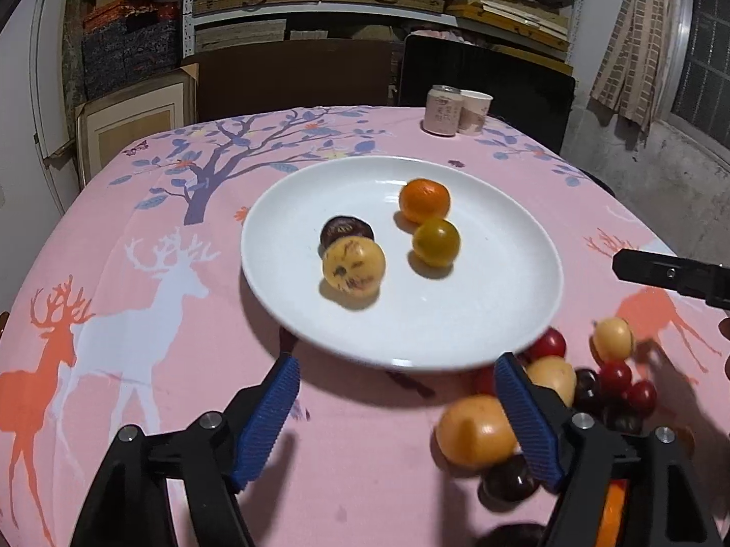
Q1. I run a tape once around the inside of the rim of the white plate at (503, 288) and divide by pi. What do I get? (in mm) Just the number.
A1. 247

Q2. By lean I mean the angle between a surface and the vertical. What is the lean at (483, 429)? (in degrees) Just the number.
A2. 82

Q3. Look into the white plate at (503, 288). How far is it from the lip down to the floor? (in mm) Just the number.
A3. 31

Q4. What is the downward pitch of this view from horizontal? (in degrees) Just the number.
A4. 44

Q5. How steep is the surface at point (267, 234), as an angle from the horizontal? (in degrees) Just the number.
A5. 45

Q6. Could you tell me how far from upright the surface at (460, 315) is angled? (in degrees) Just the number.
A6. 88

